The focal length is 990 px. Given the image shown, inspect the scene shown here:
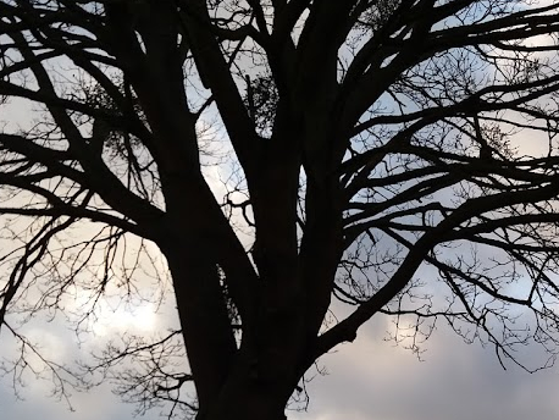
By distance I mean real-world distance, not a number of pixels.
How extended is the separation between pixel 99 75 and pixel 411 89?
3.70m

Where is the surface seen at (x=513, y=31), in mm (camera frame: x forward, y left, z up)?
(9353, -2208, 1681)

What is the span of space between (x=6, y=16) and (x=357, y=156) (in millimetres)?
4018

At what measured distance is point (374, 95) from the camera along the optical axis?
10.2 meters

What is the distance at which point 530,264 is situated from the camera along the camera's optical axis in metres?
11.1

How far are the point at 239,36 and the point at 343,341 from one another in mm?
3172

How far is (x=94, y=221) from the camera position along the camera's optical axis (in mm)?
10908

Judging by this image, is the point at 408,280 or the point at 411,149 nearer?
the point at 408,280

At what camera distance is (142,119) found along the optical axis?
429 inches

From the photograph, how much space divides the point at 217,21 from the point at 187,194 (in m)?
1.94

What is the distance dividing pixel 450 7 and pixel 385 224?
3.25 meters

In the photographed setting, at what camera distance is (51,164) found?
9.35 meters

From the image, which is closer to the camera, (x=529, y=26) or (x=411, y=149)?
(x=529, y=26)

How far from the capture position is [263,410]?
8.73 m

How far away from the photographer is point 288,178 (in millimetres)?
8863

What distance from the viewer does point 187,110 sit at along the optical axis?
10.1 meters

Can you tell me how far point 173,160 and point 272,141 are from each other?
1.16 meters

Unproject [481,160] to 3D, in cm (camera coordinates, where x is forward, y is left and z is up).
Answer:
(945, -194, 47)

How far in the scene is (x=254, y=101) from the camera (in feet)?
34.4

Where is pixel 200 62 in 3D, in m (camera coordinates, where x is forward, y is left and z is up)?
(8.71, 0.68, 1.27)
